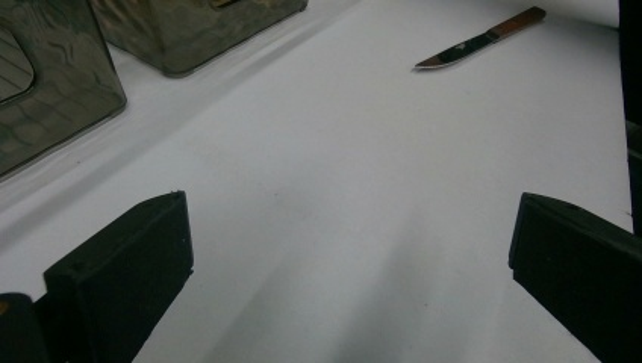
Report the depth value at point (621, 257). 59 mm.
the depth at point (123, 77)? It's about 194 mm away.
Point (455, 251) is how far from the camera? Around 150 mm.
